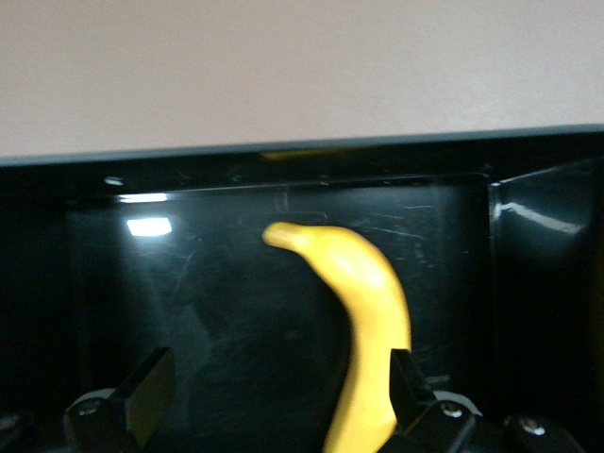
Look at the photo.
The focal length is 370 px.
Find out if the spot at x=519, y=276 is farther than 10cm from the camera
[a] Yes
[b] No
a
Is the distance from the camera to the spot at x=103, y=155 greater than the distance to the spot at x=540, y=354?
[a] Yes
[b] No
b
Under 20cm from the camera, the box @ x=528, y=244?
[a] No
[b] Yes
a
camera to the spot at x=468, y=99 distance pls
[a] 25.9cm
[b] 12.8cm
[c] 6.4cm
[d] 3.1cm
a
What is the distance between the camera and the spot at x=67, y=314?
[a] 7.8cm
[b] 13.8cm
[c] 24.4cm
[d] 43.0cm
c
